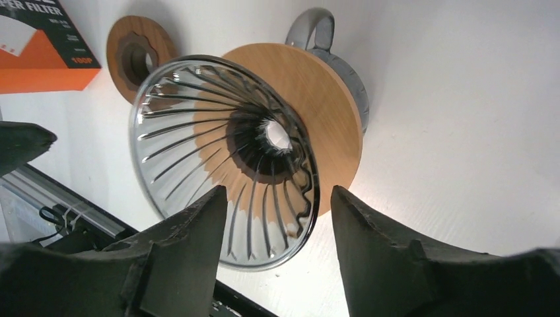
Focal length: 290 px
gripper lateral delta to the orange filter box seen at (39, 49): left by 27 cm
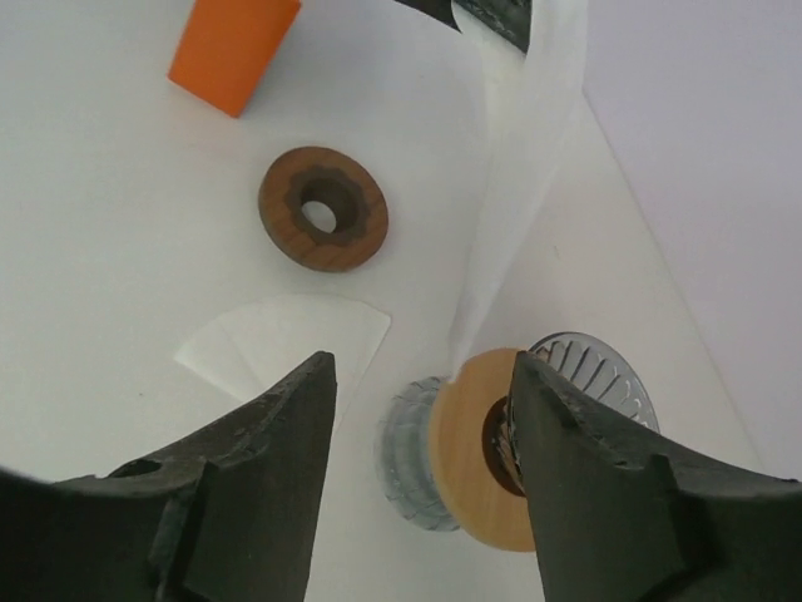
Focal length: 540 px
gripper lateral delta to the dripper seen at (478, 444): right by 3 cm
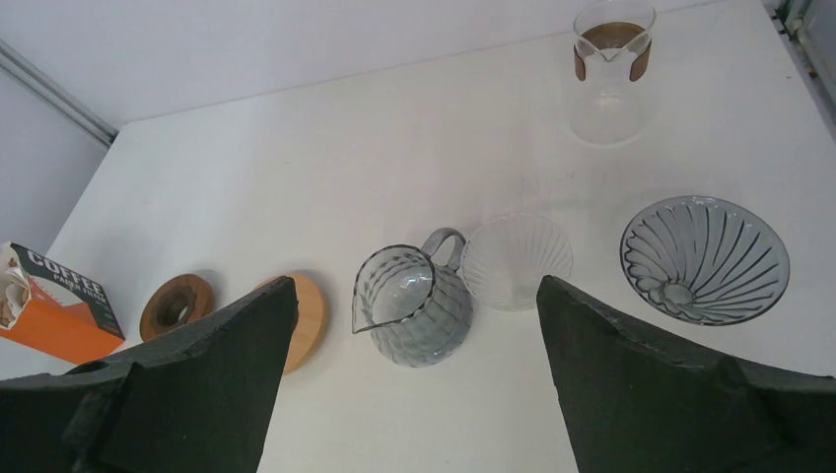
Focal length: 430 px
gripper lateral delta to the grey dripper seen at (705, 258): right by 24 cm
